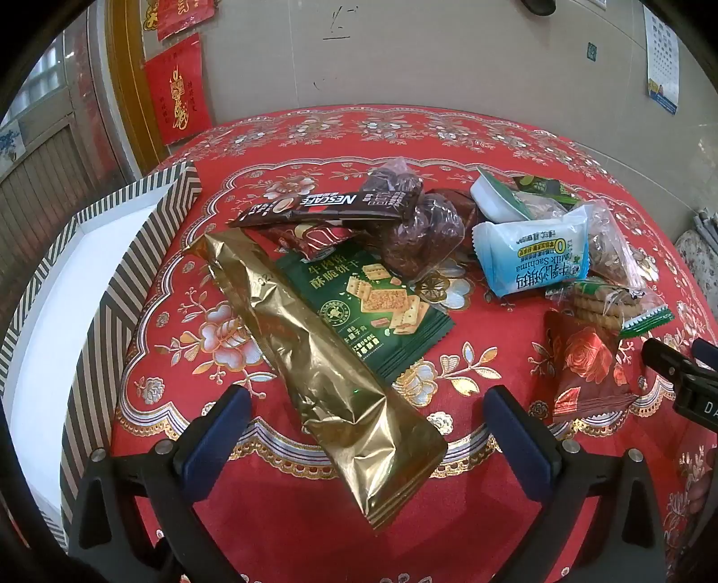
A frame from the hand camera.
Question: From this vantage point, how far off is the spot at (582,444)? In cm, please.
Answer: 9.2 cm

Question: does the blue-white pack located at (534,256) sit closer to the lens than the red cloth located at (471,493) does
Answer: No

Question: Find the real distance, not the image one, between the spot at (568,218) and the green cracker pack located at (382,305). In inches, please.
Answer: 4.8 in

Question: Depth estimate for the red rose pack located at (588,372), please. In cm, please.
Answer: 8.4 cm

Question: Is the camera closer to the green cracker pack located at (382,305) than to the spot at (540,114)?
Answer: Yes

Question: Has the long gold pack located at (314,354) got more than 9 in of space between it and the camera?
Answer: No

